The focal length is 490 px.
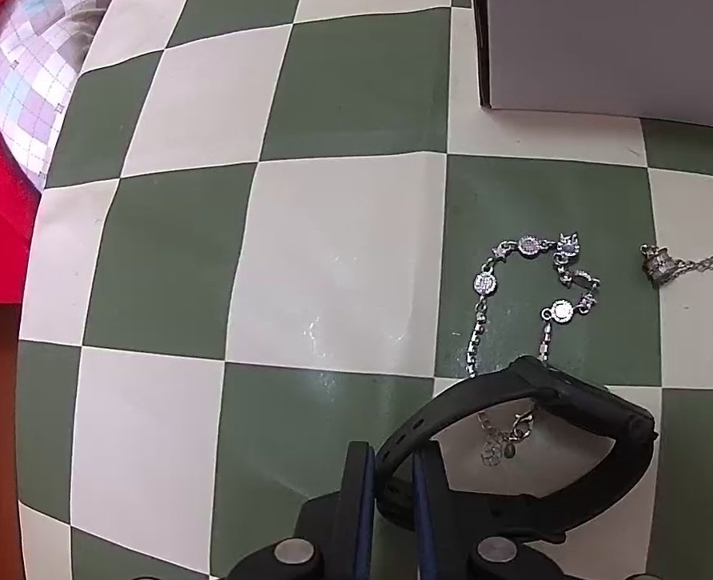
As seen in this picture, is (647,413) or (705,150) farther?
(705,150)

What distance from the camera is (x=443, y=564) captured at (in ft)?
0.237

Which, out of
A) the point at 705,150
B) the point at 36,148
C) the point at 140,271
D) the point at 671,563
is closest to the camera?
the point at 671,563

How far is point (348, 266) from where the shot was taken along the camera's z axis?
6.27 inches

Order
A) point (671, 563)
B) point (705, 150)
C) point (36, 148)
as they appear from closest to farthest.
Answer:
point (671, 563), point (705, 150), point (36, 148)

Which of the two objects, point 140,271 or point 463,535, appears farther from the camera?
point 140,271

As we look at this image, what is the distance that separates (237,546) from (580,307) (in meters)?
0.134

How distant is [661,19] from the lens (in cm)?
9.9

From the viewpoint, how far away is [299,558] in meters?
0.072

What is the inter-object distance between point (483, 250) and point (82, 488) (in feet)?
0.575

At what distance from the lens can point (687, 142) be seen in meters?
0.143

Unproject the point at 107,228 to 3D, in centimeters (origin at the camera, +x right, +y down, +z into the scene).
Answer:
(-10.7, -2.8, 19.1)

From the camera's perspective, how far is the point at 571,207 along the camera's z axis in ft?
0.482

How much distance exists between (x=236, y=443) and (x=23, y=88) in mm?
267

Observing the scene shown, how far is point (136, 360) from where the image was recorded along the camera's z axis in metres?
0.170

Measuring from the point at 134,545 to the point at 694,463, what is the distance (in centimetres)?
19.4

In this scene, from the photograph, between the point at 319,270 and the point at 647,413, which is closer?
the point at 647,413

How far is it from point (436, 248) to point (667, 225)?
7.9 cm

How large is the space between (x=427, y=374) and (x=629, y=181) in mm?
94

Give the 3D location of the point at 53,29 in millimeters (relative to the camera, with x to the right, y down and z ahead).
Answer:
(-206, -179, 251)

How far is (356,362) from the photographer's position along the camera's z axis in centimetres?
15.0

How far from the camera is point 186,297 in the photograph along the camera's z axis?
6.75 inches

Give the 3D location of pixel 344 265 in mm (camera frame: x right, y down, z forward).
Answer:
(-4, -8, 160)
